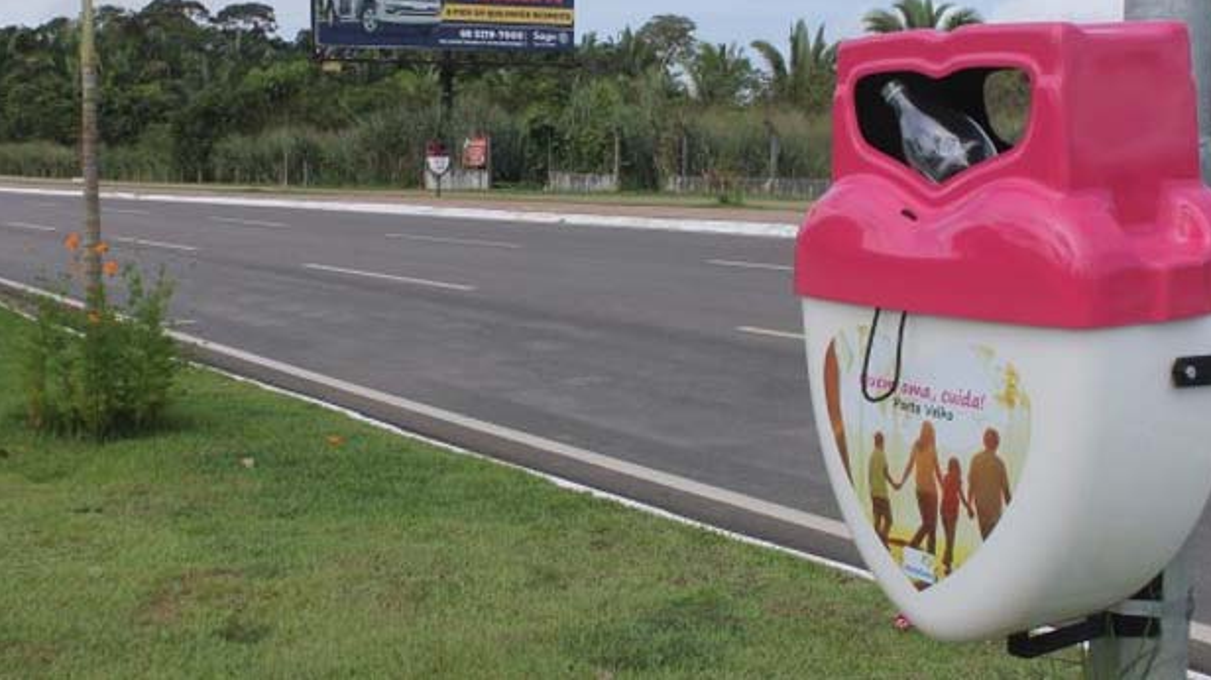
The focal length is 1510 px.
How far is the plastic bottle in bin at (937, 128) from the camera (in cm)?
257.8
